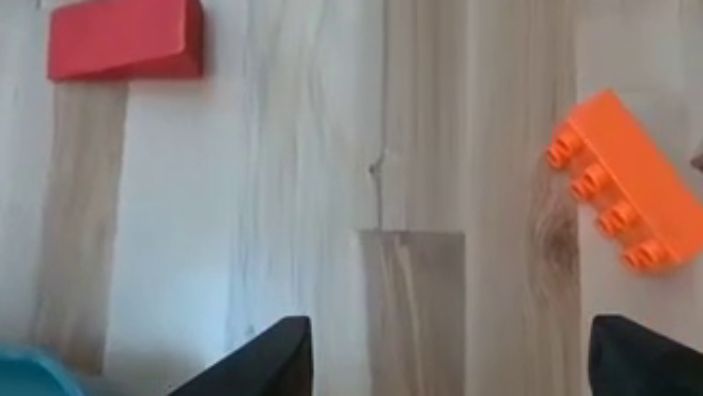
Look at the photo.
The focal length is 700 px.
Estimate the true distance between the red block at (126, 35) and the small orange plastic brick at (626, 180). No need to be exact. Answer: Taking depth into account, the red block at (126, 35) and the small orange plastic brick at (626, 180) are 187 millimeters apart.
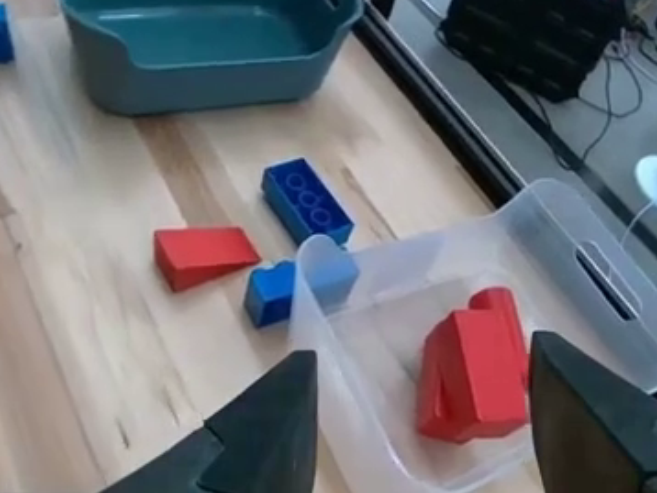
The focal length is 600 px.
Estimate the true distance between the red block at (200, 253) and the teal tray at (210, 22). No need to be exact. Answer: Taking depth into account, the red block at (200, 253) and the teal tray at (210, 22) are 254 millimeters apart.
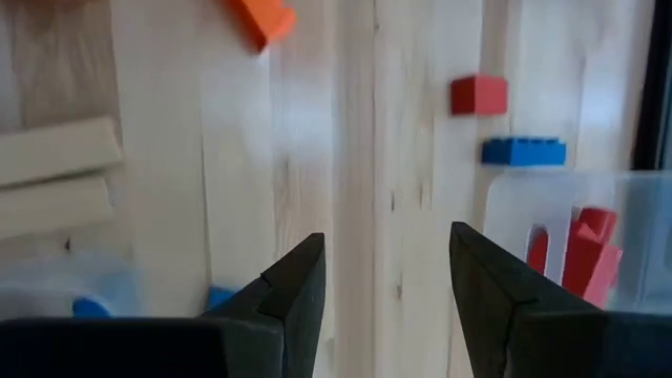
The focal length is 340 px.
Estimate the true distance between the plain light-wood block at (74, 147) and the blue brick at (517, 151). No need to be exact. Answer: Taking depth into account, the plain light-wood block at (74, 147) and the blue brick at (517, 151) are 296 millimeters apart.
